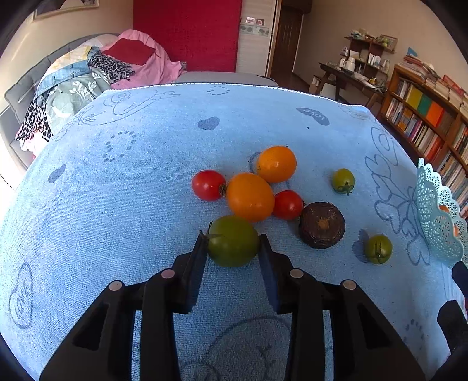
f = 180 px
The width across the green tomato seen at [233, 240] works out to 3.1 cm.
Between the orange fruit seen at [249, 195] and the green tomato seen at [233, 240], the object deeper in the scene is the orange fruit.
